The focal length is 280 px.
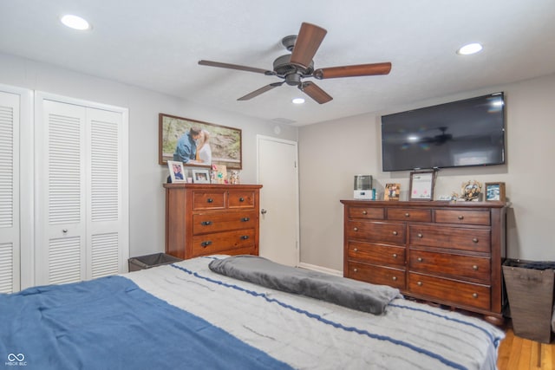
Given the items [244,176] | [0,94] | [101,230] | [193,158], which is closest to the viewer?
[0,94]

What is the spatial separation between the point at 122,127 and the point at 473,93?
3.75 m

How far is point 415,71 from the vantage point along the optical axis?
2.56 meters

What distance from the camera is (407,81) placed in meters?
2.81

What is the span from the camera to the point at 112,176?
2.79 meters

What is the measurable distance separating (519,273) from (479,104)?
1.70 meters

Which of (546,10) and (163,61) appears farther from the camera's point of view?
(163,61)

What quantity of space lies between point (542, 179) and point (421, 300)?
5.44 ft

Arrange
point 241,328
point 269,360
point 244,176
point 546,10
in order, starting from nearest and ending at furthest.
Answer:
point 269,360 < point 241,328 < point 546,10 < point 244,176

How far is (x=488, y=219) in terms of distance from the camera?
258 cm

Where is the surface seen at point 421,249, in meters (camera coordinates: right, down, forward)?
(1.51, 0.68, 2.96)

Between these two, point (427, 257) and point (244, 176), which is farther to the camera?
point (244, 176)

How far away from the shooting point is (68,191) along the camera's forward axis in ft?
8.27

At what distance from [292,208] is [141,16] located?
3.43 m

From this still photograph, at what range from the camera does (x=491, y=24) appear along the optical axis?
1.83 m

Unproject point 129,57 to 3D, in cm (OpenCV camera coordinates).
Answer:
(-121, -104, 230)

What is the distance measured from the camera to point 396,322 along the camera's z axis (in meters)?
1.08

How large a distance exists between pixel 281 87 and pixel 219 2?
1.35m

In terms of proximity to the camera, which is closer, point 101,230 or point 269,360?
point 269,360

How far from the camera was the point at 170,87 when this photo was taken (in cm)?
299

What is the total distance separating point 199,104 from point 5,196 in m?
2.06

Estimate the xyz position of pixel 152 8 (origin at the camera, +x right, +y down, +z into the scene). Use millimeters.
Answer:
(-751, -1060, 1684)

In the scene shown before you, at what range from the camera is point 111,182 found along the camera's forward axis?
2779 millimetres
